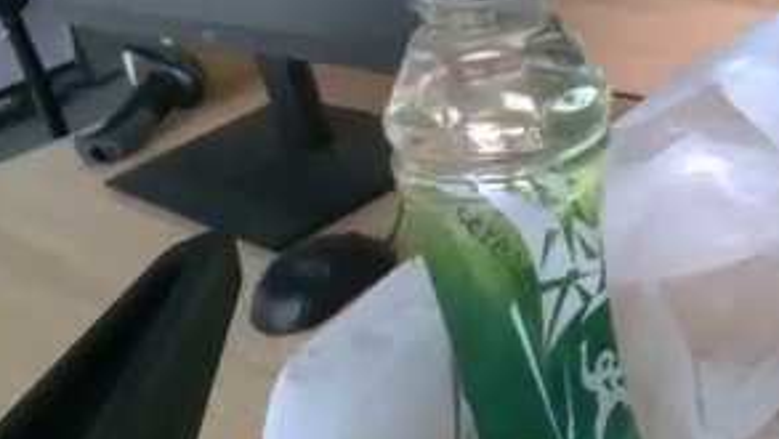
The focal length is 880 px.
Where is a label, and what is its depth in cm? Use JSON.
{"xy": [506, 235], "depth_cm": 23.3}
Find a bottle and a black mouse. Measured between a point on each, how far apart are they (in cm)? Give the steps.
Bottle: pixel (501, 97), depth: about 21.8 cm
Black mouse: pixel (336, 264), depth: about 47.7 cm
Offset across the image: about 10.1 cm
Depth offset = 47.7 - 21.8 = 25.9 cm
Distance = sqrt(offset across the image^2 + depth offset^2) = sqrt(10.1^2 + 25.9^2) = 27.8 cm
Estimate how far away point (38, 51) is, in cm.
107.8
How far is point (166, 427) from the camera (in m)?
0.094
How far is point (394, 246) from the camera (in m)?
0.530
